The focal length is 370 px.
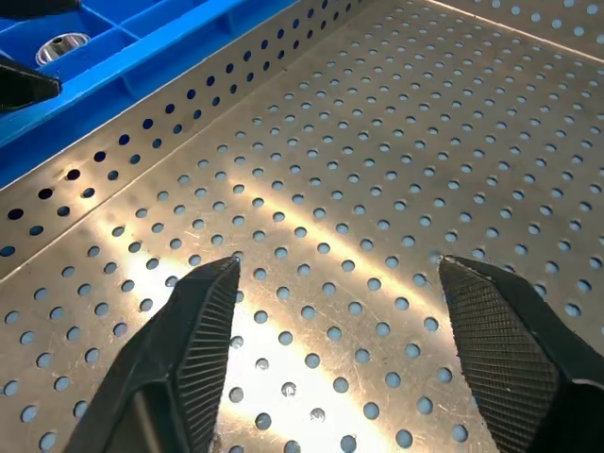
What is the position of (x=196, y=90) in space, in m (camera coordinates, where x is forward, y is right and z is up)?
(0.258, -0.069, 0.094)

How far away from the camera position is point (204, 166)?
0.898 feet

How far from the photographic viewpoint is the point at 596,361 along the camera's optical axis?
0.062 meters

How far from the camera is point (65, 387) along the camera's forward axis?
0.195 m

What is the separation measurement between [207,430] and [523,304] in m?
0.067

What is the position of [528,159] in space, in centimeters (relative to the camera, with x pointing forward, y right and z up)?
(26.3, 16.6, 4.7)

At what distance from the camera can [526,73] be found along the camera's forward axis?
31.4cm

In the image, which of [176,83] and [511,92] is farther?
[511,92]

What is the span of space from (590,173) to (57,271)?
1.178 feet

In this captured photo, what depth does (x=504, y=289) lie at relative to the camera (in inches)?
3.02

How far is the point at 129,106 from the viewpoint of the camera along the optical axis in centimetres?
23.9

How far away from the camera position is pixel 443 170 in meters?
0.260

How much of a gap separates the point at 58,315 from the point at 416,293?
0.209 m

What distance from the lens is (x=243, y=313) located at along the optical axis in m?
0.213

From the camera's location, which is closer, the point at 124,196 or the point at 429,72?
the point at 124,196

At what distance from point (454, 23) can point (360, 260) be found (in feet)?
0.910

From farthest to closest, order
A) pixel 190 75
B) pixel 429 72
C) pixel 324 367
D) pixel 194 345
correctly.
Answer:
pixel 429 72 → pixel 190 75 → pixel 324 367 → pixel 194 345

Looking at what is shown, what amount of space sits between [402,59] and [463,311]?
29.7 cm

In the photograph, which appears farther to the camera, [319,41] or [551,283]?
[319,41]

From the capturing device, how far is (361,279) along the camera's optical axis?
8.68 inches

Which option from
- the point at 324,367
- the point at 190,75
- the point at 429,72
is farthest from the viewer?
the point at 429,72

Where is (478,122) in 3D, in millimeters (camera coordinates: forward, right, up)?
(285, 141, 79)

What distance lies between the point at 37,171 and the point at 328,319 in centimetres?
18.4
